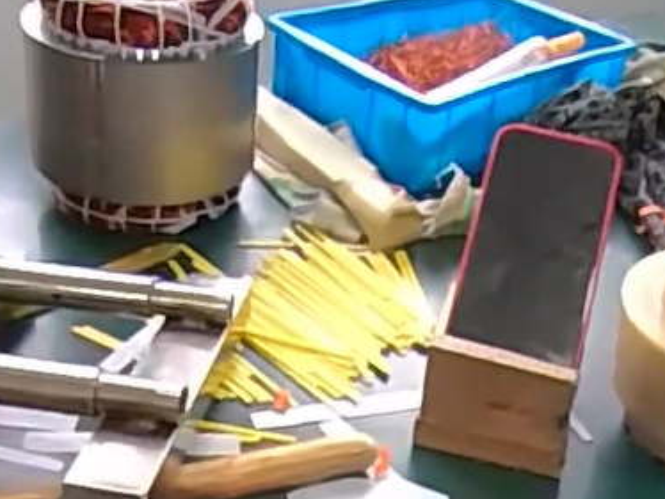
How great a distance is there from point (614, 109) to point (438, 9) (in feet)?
0.772

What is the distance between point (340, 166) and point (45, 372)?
13.48 inches

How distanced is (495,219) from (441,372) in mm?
710

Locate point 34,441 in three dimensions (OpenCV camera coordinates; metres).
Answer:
(-0.154, 0.099, 0.545)

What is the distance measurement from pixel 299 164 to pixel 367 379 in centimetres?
24.0

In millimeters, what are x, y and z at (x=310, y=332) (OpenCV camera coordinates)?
(-14, 52, 647)

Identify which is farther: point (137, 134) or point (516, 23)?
point (516, 23)

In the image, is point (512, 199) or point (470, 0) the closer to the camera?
point (470, 0)

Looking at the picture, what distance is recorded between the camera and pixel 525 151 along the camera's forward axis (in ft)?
3.855

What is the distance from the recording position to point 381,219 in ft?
2.400

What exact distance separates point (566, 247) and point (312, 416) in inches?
27.90

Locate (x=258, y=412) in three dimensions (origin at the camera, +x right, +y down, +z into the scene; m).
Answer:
(-0.041, 0.091, 0.579)

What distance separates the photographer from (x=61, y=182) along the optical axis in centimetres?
74.2

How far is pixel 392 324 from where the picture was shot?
25.82 inches

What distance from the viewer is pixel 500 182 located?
3.945 ft

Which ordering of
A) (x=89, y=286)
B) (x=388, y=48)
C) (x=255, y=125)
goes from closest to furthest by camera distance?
(x=89, y=286) → (x=255, y=125) → (x=388, y=48)

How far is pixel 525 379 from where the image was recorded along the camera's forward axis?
1.752 ft

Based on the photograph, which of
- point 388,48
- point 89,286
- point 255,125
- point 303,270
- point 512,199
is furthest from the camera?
point 512,199

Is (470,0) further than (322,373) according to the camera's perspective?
Yes

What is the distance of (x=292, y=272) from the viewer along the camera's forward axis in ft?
2.329

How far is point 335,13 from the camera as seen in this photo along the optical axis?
0.929 m

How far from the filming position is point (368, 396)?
595mm

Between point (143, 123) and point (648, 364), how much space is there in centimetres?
42.0
